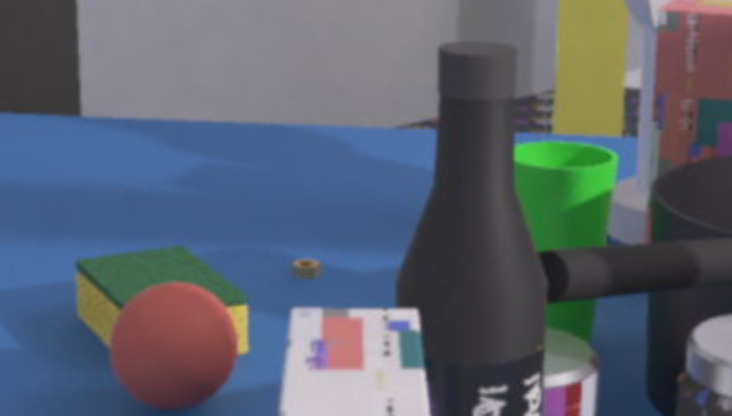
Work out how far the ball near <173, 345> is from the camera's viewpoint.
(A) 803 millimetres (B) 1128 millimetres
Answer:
A
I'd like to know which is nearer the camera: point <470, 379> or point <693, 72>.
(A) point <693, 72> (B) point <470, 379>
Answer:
B
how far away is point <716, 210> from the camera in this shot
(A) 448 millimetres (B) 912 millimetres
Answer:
B
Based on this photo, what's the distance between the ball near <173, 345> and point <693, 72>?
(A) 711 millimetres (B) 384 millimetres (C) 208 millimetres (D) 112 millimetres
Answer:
B
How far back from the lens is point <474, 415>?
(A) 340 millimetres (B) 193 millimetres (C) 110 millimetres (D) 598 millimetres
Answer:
D
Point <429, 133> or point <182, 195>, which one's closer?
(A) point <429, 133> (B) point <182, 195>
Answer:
B
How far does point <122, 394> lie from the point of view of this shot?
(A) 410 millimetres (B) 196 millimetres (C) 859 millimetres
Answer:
C
